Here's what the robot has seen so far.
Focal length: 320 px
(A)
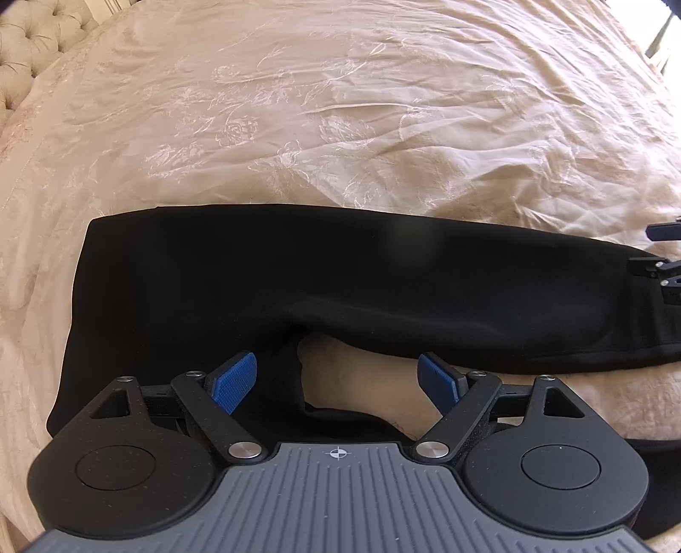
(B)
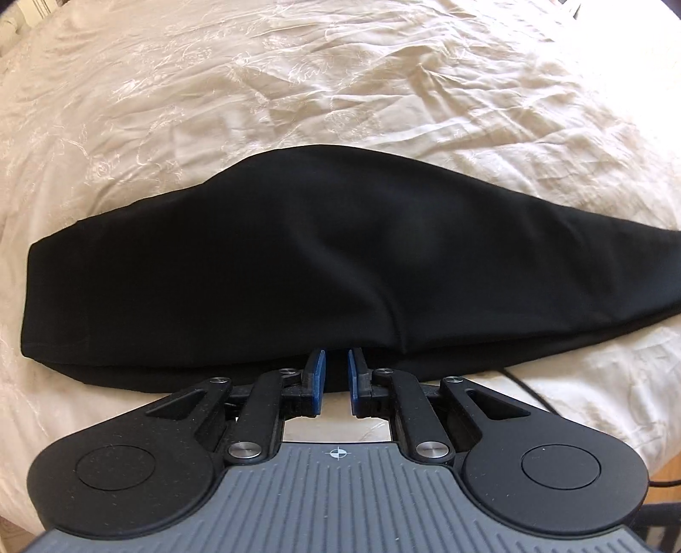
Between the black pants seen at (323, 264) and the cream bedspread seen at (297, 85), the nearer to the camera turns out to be the black pants.
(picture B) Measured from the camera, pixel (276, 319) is 22cm away.
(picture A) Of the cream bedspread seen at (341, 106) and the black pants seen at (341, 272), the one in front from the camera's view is the black pants.
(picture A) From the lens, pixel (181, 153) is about 32cm away.
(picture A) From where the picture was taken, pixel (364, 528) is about 4cm away.
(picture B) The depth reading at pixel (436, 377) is 21cm.
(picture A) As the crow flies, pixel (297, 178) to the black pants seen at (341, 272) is 10cm.
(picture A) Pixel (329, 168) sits 28cm from the camera.
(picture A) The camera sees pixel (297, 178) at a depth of 28cm.
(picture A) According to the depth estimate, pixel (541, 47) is 35cm from the camera.
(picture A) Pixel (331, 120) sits 31cm from the camera.
